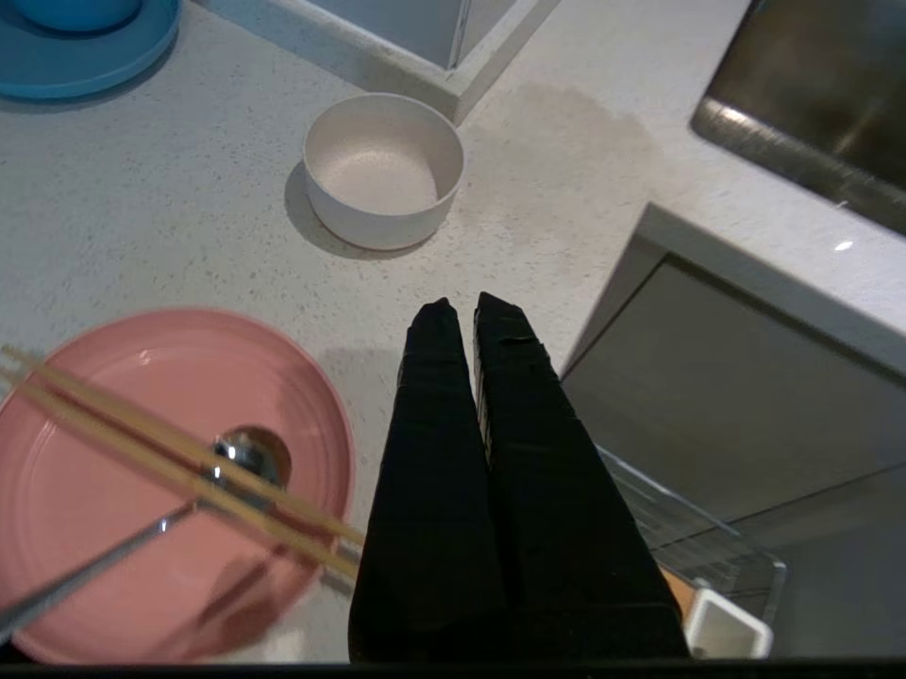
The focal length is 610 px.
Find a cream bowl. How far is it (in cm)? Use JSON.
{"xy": [381, 170], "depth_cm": 48.9}
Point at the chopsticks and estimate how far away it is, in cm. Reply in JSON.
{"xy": [172, 462], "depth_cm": 35.0}
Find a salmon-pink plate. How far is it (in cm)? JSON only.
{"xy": [75, 490], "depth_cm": 33.9}
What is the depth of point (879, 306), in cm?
48.7
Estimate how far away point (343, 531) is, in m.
0.322
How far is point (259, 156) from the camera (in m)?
0.488
